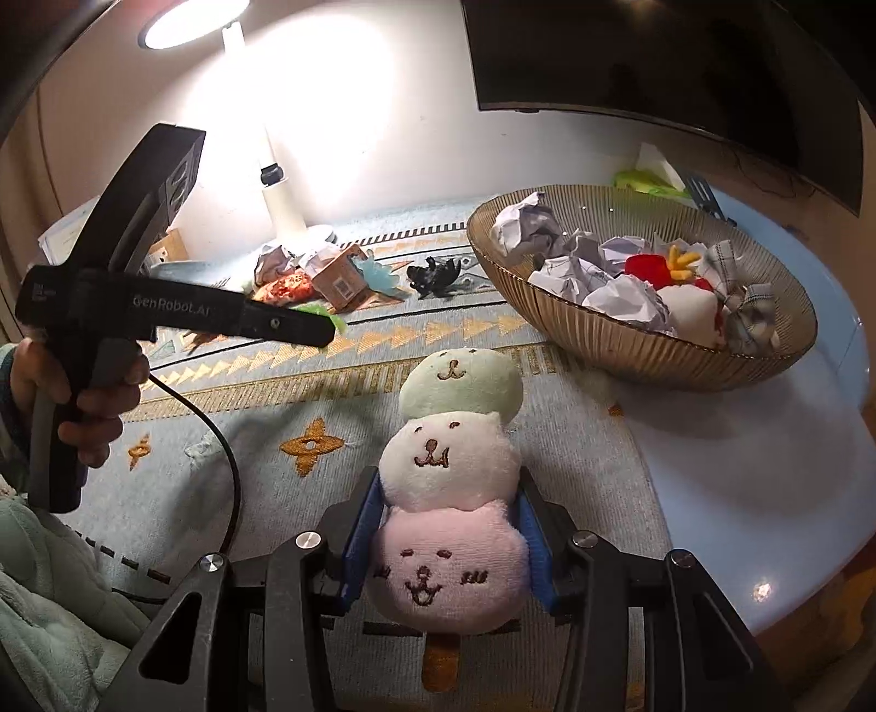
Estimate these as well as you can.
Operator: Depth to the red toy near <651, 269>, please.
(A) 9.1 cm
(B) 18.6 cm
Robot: B
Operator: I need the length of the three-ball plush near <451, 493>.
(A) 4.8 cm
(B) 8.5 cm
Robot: A
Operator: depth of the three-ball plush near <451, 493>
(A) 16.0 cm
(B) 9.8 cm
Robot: B
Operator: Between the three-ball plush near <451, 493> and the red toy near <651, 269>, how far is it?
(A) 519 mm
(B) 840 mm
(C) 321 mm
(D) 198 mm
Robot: D
